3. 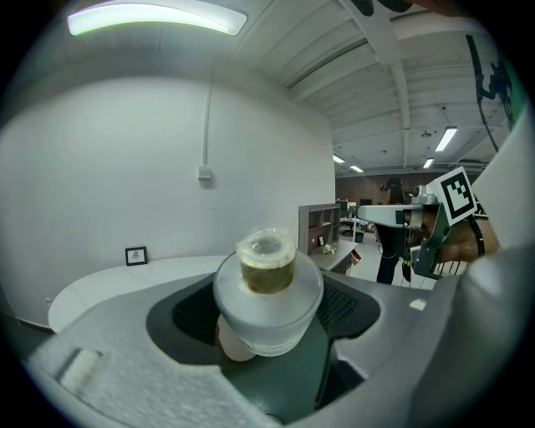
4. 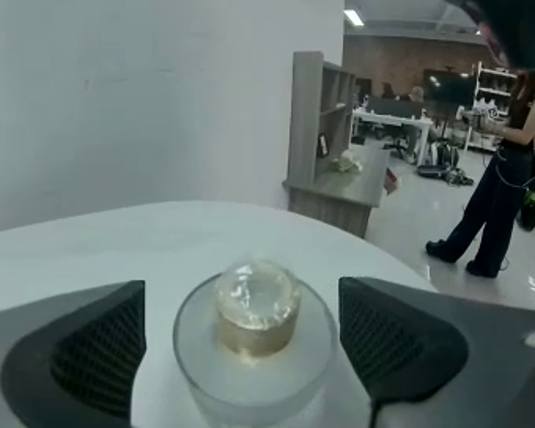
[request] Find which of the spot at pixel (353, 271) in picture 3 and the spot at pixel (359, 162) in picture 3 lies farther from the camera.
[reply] The spot at pixel (359, 162) in picture 3.
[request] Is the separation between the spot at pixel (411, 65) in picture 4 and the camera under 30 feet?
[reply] Yes.
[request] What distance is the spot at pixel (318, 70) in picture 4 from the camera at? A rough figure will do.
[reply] 3 feet.
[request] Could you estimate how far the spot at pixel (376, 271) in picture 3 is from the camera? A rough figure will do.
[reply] 6 feet.
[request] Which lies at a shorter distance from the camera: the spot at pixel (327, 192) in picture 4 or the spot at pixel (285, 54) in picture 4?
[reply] The spot at pixel (285, 54) in picture 4.
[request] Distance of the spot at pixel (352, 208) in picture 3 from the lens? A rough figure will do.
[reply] 13 feet.
